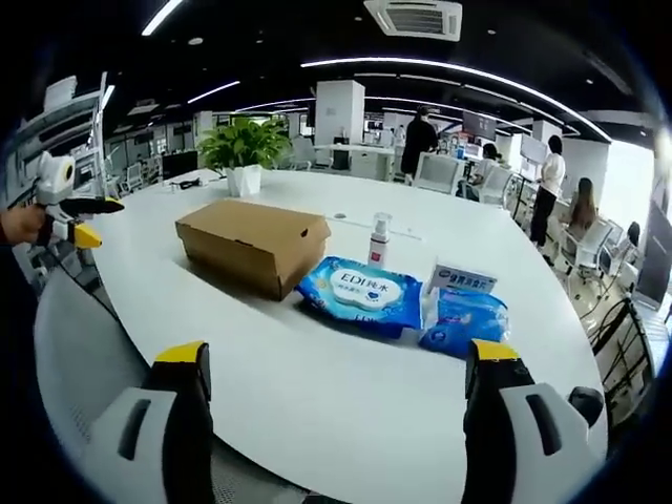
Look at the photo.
the spot at pixel column 525, row 265 depth estimate (mm):
480
farthest of the spot at pixel column 245, row 194 and the spot at pixel column 263, row 364:
spot at pixel column 245, row 194
estimated depth of the spot at pixel column 280, row 359 (mm):
253
dist the spot at pixel column 336, row 112 to the spot at pixel column 245, row 194 (mm):
5283
the spot at pixel column 336, row 112 z-depth (mm):
4961
